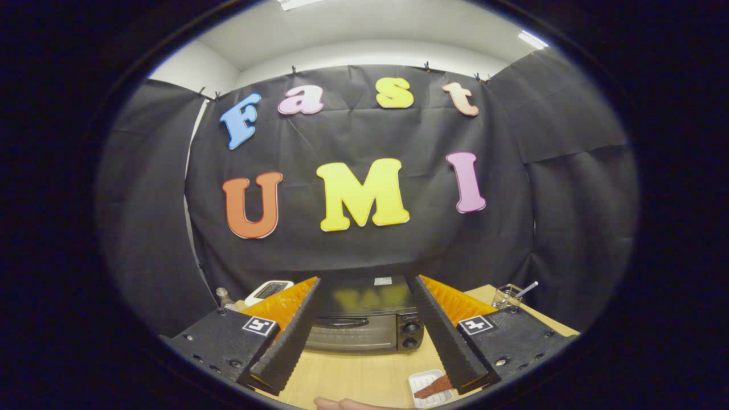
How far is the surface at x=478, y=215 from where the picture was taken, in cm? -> Depth: 70.0 cm.
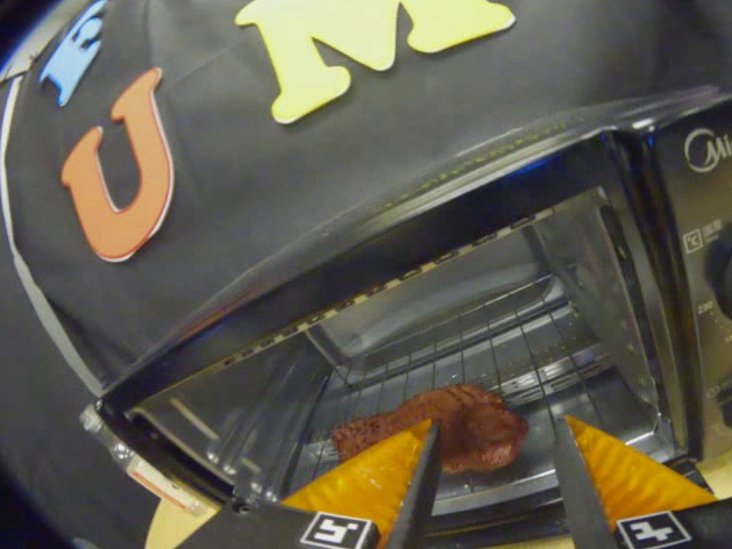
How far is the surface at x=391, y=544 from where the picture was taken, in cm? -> Depth: 6.7 cm.
